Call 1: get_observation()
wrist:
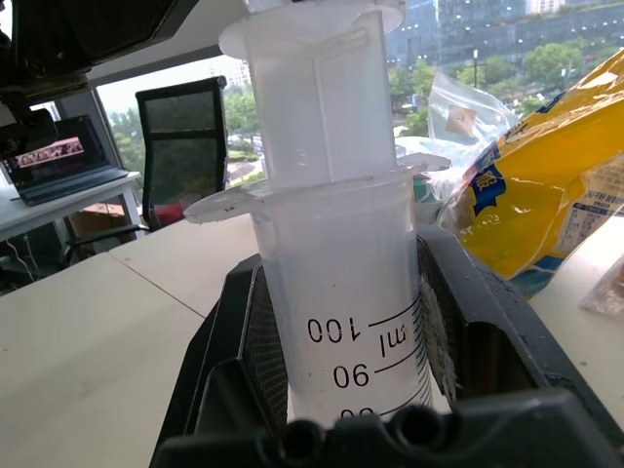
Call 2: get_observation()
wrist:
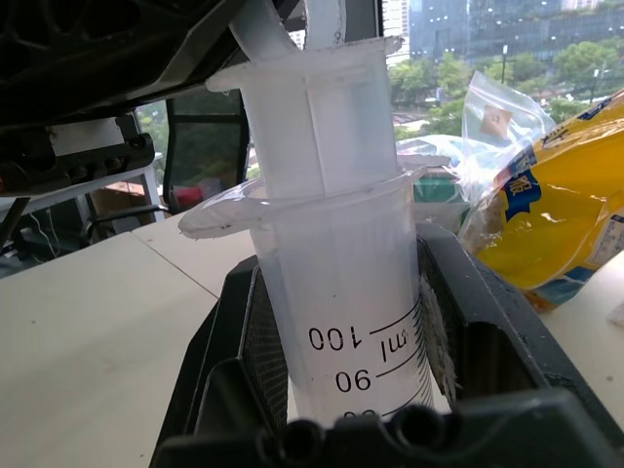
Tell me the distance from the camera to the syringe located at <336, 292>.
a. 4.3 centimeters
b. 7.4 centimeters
b
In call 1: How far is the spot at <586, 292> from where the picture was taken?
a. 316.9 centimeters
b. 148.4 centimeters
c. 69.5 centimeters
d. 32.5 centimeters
d
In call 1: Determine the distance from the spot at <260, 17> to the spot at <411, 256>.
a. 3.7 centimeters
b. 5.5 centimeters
b
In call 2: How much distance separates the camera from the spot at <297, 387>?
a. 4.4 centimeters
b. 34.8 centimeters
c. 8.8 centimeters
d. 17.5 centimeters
c
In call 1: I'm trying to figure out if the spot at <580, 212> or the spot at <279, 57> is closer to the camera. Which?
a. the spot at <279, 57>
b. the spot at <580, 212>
a
